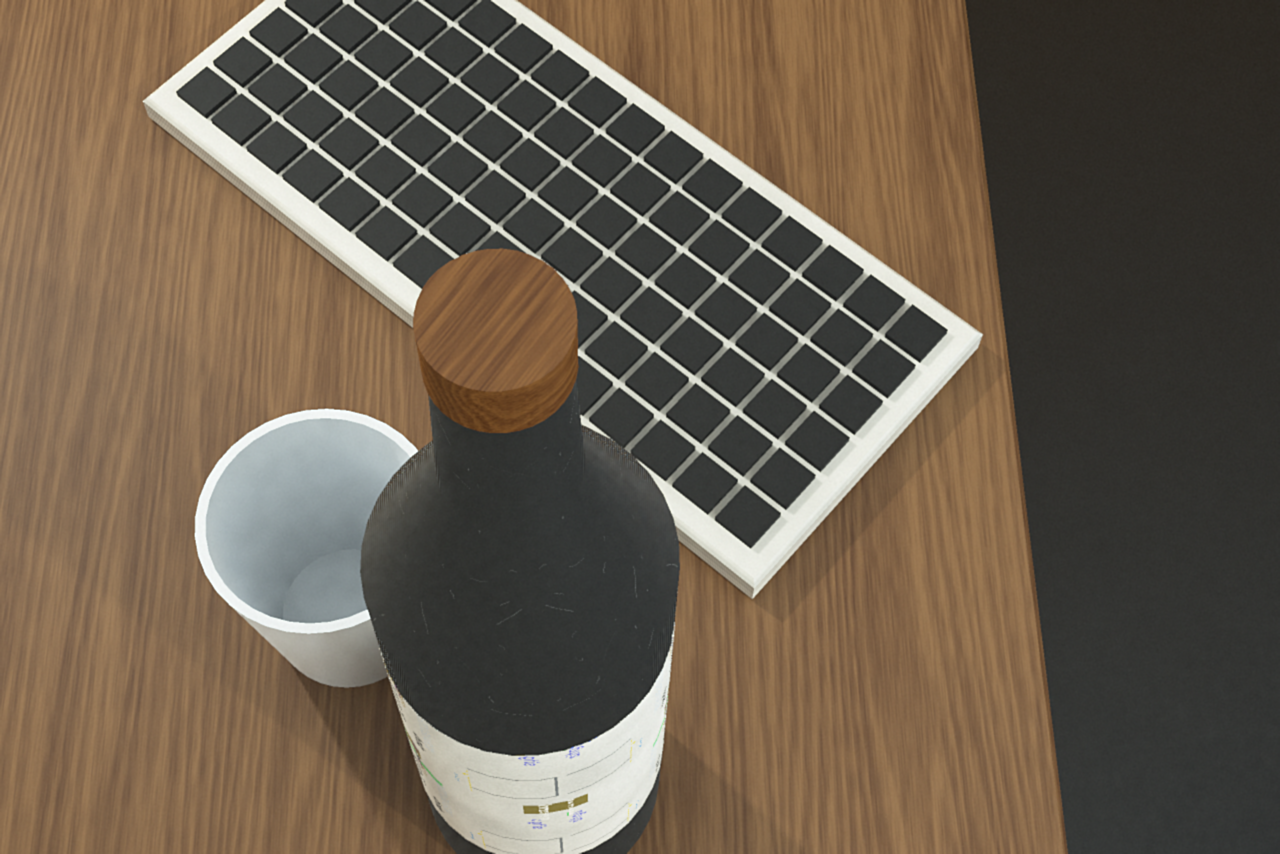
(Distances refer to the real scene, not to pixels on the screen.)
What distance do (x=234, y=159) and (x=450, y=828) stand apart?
0.900 ft

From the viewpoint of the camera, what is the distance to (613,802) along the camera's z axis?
1.732 feet

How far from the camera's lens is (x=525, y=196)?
0.692 meters

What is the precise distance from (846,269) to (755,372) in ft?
0.179

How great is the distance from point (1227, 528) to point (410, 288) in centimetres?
108.9

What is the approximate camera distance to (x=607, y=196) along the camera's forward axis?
69.1 cm

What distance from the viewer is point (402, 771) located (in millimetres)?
611

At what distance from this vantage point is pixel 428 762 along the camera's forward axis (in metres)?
0.507

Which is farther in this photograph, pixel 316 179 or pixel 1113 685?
pixel 1113 685

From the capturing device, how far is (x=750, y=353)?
66.3cm

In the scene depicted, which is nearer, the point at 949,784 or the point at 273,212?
the point at 949,784

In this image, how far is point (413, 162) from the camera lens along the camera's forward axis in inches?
27.54

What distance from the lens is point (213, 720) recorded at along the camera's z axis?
2.026 ft

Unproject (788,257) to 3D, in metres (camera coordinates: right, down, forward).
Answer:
(0.054, -0.062, 0.680)

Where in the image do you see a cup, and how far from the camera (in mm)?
(301, 536), 624 mm

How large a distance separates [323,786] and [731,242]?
0.241 m

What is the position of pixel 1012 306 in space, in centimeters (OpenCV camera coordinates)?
(33.4, -10.8, 167.9)

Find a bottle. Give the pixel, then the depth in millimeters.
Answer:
[522,579], 400 millimeters

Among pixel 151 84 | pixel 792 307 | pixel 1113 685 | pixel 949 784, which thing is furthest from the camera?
pixel 1113 685
